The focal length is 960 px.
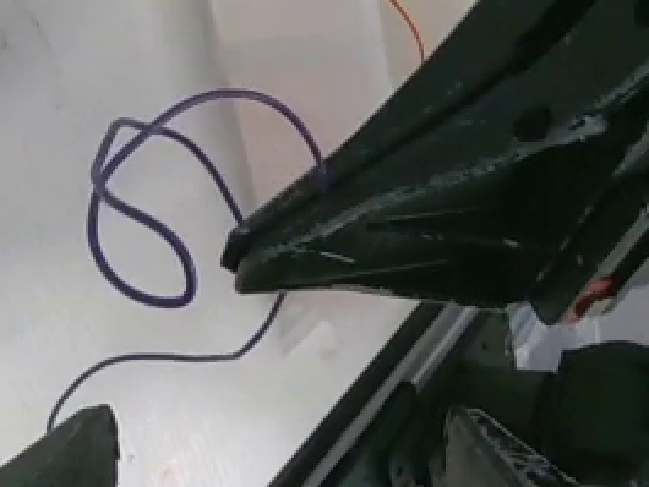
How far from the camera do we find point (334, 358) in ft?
1.651

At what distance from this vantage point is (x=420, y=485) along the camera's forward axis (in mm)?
566

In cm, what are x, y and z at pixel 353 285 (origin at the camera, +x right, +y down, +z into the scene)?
(0.7, 1.1, 24.7)

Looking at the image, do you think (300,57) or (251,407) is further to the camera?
(251,407)

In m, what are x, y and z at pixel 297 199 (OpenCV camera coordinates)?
(-0.007, -0.010, 0.232)

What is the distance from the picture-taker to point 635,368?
548 mm

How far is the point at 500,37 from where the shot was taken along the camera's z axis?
224 millimetres

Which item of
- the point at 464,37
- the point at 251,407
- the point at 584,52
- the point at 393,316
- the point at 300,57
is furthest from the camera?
the point at 393,316

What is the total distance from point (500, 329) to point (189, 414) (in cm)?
32.8

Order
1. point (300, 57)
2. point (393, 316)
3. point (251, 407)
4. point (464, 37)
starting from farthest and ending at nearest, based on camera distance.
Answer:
point (393, 316) → point (251, 407) → point (300, 57) → point (464, 37)

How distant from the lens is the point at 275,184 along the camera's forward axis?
1.424 feet

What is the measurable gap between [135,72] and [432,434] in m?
0.312

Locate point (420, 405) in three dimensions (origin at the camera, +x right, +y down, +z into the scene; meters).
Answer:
(0.057, 0.098, 0.576)

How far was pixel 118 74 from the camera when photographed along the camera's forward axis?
1.199 ft

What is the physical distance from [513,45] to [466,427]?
114 mm

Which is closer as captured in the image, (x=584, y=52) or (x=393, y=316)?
(x=584, y=52)

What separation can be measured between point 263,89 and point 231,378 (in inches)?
4.99

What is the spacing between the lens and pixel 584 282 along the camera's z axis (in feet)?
0.801

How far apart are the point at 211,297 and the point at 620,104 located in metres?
0.239

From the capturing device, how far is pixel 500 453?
11.7 centimetres

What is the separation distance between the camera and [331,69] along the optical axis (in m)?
0.389

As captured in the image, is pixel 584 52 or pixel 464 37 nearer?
pixel 584 52

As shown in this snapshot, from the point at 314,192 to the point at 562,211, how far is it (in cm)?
6.2
